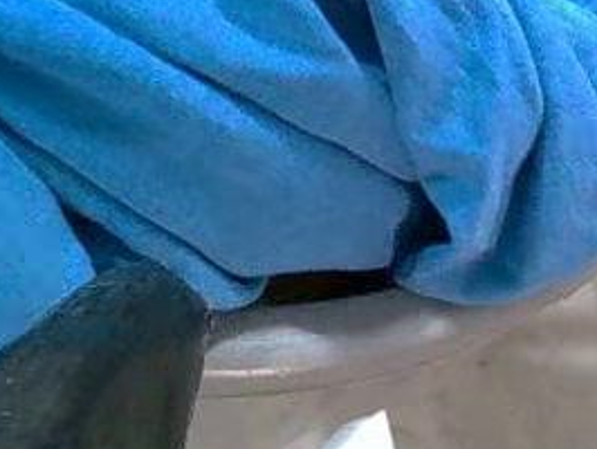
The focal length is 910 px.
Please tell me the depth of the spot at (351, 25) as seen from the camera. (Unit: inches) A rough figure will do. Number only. 6
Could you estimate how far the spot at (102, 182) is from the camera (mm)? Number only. 145
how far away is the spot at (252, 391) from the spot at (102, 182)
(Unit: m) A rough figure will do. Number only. 0.05
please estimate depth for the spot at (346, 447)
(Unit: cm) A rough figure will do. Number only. 51
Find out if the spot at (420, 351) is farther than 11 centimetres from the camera yes
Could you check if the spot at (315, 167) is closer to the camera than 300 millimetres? yes
